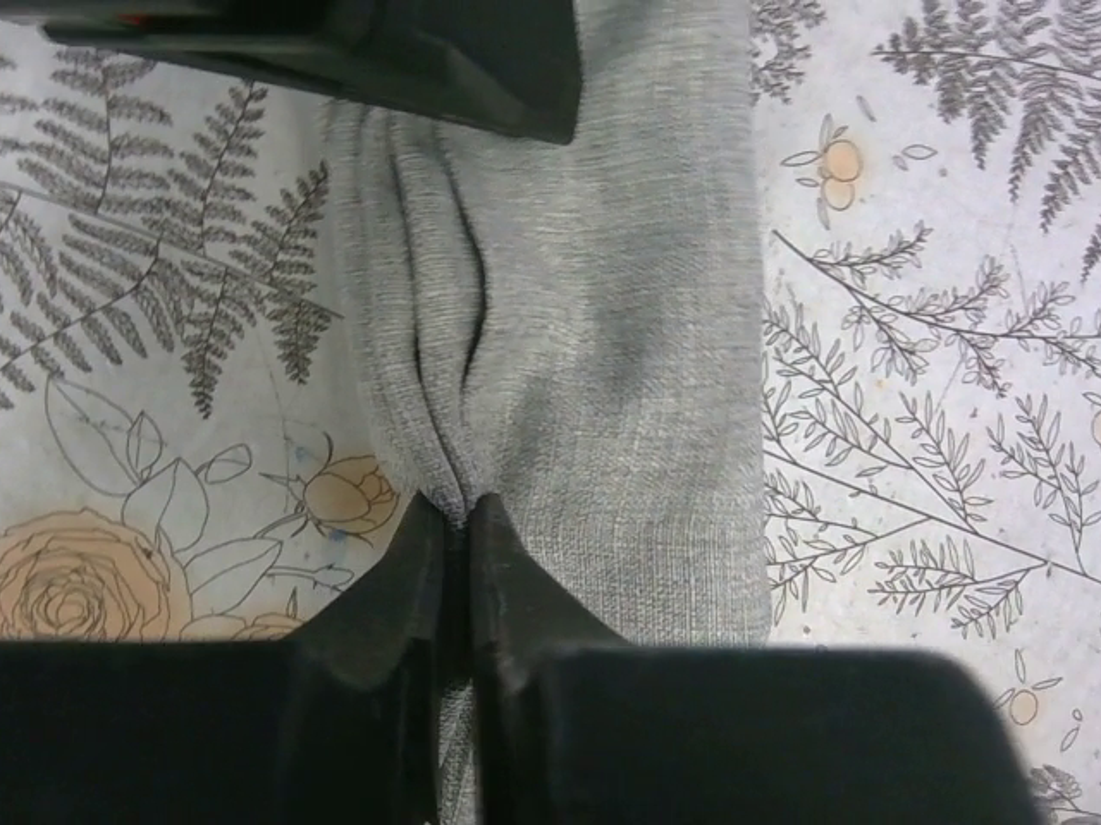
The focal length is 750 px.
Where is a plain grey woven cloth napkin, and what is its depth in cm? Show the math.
Position in the image: (549, 265)
Opposite edges: (354, 339), (759, 315)
Span in the image = √((759 - 354)² + (339 - 315)²) = 406 px
Real span ≈ 8.4 cm
Distance = focal length · real span / span in the image = 750 · 8.4 / 406 = 15.5 cm
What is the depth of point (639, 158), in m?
0.150
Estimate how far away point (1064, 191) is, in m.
0.189
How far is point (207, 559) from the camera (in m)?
0.145
